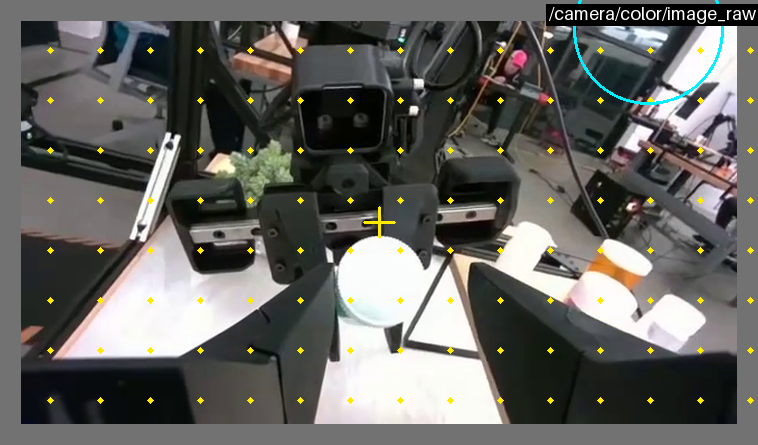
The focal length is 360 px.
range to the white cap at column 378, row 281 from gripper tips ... 0.011 m.
